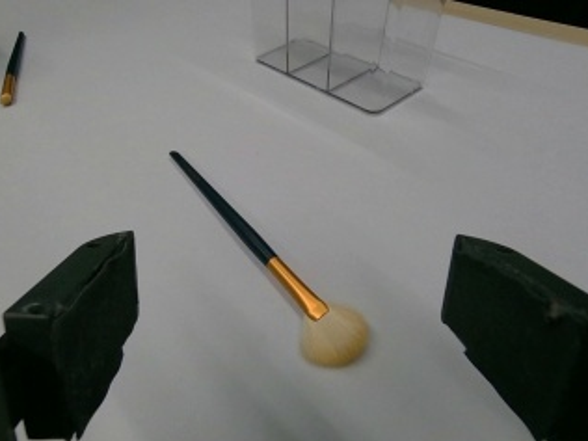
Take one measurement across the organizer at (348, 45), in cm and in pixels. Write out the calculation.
Actual size ≈ 12.8 cm
Opposite edges: (259, 56), (430, 56)
Apparent size = 430 - 259 = 171 px
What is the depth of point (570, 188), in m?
0.211
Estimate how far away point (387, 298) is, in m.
0.174
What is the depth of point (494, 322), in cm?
8.0
